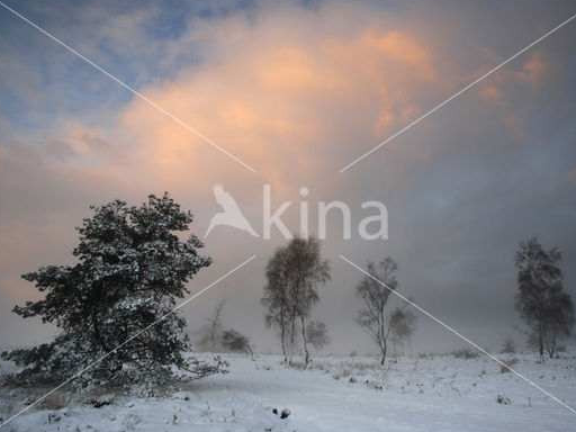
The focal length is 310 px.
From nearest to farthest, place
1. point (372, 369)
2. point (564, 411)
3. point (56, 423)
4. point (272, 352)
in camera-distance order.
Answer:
1. point (56, 423)
2. point (564, 411)
3. point (372, 369)
4. point (272, 352)

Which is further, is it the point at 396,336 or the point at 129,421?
the point at 396,336

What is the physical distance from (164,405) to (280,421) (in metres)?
4.05

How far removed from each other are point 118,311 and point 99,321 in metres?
2.18

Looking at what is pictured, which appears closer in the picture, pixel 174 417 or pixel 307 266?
pixel 174 417

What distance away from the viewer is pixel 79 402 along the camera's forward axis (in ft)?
35.3

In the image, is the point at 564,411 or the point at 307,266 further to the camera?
the point at 307,266

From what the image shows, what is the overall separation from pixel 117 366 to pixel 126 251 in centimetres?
458

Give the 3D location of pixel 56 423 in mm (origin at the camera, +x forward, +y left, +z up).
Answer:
(8412, 6171, -5574)

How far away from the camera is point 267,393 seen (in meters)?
14.9

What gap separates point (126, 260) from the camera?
43.8 feet

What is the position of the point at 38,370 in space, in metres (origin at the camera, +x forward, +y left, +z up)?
(12.24, 9.67, -6.04)

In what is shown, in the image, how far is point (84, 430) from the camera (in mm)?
8126

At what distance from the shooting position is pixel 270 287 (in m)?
31.8

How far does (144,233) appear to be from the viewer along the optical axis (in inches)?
567

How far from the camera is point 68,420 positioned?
8.71 meters

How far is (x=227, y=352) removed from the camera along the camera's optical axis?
1544 inches

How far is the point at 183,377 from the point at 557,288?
38.1 metres

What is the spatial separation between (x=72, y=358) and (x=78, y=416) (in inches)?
159

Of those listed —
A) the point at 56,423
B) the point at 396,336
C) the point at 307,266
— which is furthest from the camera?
the point at 396,336

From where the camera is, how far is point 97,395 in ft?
39.4

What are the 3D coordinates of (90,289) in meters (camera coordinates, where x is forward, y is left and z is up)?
(12.99, 8.18, -3.09)

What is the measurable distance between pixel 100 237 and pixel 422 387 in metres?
18.2
